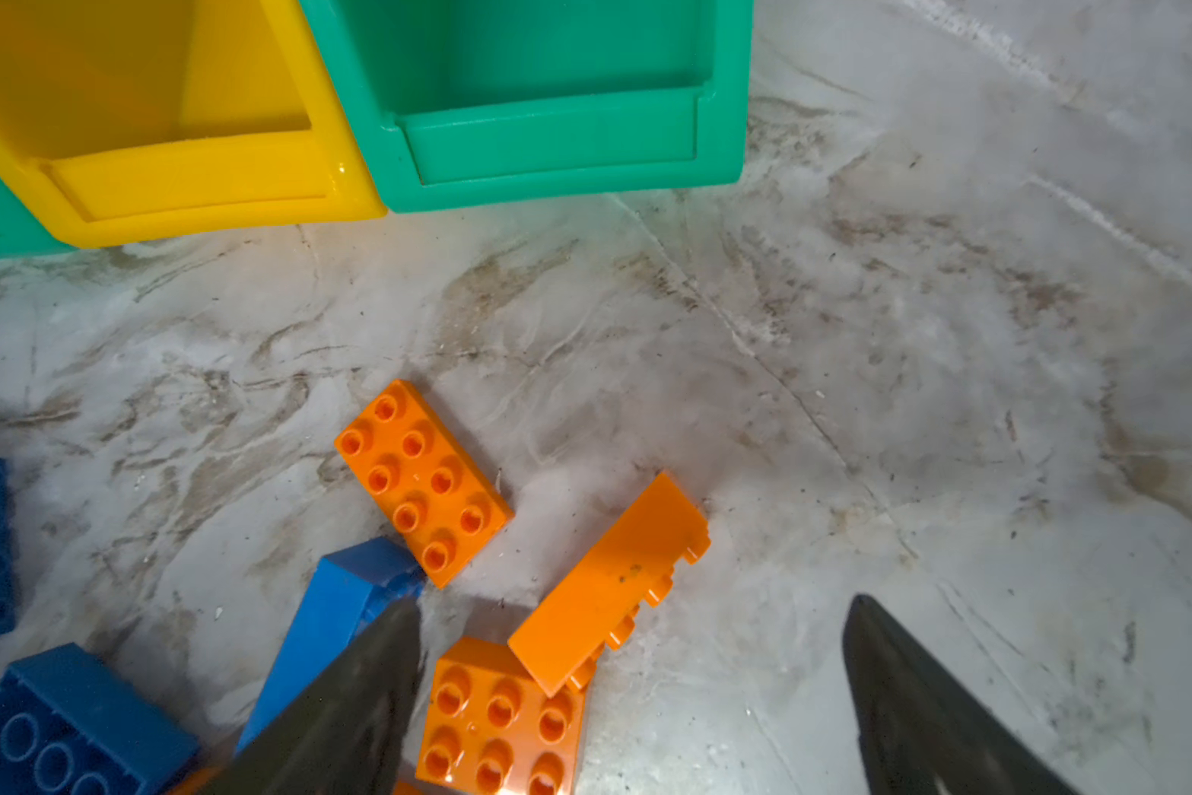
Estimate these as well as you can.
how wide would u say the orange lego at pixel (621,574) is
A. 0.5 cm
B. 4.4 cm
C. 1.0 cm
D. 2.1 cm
D. 2.1 cm
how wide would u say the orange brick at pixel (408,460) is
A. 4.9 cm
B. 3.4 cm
B. 3.4 cm
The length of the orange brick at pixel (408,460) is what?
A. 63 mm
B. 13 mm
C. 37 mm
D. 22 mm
A. 63 mm
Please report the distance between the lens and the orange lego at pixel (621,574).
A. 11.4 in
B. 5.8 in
B. 5.8 in
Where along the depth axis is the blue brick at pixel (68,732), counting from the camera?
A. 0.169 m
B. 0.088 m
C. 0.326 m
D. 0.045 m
A. 0.169 m
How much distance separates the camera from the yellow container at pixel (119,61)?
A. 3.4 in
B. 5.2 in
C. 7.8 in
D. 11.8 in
C. 7.8 in
